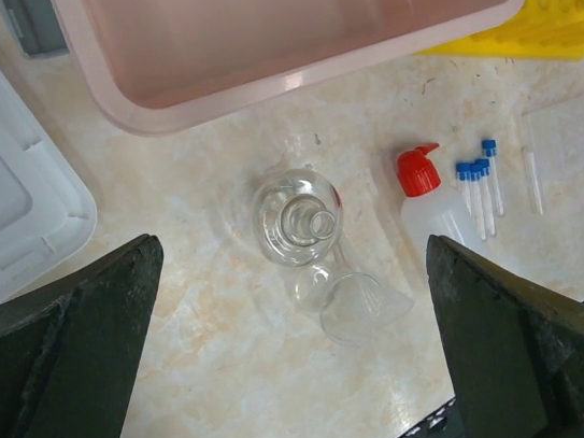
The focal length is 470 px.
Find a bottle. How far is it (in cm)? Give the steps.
Location: (433, 210)
Endpoints: (404, 222), (460, 196)
Apparent span = √((460 - 404)² + (222 - 196)²) = 62 px
Physical span ≈ 5.6 cm
Distance from the camera = focal length × physical span / apparent span = 470 × 5.6 / 62 = 42.5 cm
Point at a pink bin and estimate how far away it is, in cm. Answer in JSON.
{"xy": [215, 16], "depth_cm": 37.7}
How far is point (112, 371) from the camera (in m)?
0.110
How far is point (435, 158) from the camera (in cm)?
46.8
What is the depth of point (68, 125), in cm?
34.4
